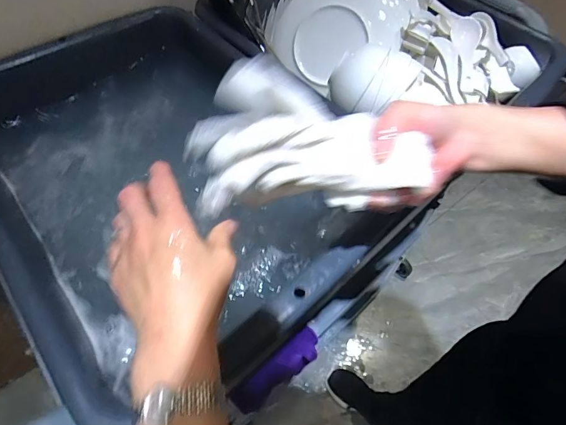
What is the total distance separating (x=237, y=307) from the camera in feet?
1.281

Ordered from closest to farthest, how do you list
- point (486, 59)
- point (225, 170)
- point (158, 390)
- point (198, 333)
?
1. point (158, 390)
2. point (198, 333)
3. point (225, 170)
4. point (486, 59)

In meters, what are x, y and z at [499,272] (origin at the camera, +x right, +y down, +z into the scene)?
(0.824, 0.225, 1.384)

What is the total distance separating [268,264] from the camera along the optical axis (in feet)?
1.316

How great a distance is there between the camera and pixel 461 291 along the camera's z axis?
135.4 cm

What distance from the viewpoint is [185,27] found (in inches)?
22.03

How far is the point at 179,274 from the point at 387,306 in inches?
48.01

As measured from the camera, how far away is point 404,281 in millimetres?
1376

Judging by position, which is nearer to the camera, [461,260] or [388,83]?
[388,83]

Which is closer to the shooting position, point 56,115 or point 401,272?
point 56,115

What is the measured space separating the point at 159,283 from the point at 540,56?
0.610 meters

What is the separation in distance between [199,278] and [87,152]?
13.40 inches

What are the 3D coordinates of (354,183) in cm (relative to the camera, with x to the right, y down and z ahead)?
(5.2, -2.2, 26.0)

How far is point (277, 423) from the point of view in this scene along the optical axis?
1.161 m

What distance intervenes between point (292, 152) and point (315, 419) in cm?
112.0

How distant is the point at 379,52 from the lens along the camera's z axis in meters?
0.441

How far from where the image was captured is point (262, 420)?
3.795 feet

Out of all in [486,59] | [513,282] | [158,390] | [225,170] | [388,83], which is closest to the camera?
[158,390]

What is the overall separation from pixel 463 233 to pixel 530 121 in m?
1.229

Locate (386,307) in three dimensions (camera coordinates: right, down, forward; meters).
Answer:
(0.377, 0.338, 1.343)

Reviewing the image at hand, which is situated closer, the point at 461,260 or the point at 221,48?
the point at 221,48

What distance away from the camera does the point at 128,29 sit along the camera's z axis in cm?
55.5

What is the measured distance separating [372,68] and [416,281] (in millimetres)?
1104
